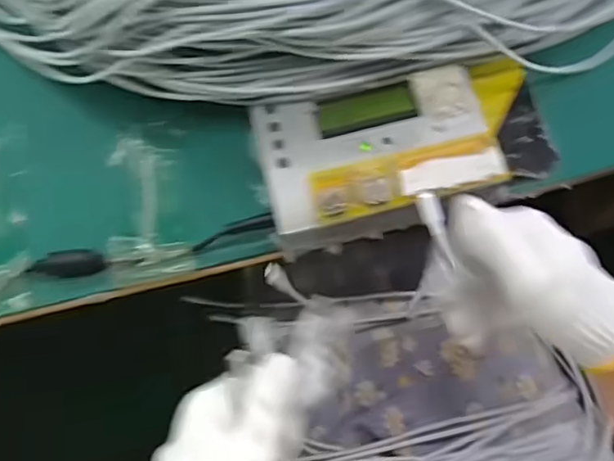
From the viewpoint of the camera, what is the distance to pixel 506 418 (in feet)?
1.463

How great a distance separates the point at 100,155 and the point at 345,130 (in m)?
0.166

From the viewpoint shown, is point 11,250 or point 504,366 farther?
point 504,366

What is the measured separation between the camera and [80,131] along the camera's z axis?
15.51 inches

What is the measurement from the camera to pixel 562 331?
1.010ft

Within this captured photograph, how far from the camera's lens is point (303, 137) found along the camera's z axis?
13.79 inches

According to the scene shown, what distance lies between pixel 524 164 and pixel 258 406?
22.9 centimetres

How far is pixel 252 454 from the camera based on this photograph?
1.048ft

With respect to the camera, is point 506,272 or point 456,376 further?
point 456,376

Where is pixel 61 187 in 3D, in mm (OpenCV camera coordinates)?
(-158, -28, 379)

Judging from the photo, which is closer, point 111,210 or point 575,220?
point 111,210

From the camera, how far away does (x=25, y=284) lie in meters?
0.359

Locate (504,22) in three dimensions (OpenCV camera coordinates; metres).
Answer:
(0.127, -0.133, 0.342)

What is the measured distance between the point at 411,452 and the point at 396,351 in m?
0.079

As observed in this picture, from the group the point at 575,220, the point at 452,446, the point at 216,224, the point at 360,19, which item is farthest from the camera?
the point at 575,220

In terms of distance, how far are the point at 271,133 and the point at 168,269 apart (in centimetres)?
10.4

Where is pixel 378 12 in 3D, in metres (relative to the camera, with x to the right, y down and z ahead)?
(0.041, -0.124, 0.311)

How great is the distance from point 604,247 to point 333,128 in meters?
0.833

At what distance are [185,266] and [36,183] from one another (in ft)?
0.385

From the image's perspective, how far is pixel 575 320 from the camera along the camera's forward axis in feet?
0.992

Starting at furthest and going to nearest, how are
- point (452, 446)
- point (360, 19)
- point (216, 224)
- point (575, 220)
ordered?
point (575, 220)
point (452, 446)
point (216, 224)
point (360, 19)

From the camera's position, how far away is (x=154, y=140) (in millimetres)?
383

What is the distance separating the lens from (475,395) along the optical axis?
457 mm
